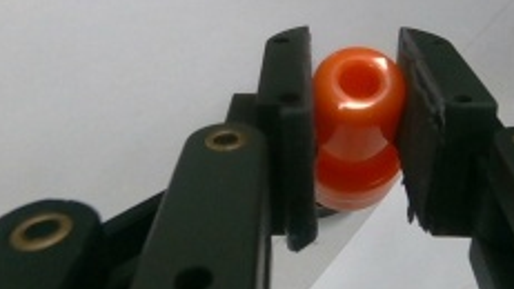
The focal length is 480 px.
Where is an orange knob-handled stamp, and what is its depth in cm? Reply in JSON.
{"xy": [357, 76], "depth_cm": 10.2}
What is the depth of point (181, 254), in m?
0.054
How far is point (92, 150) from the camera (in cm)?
21.7
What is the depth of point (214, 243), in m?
0.056
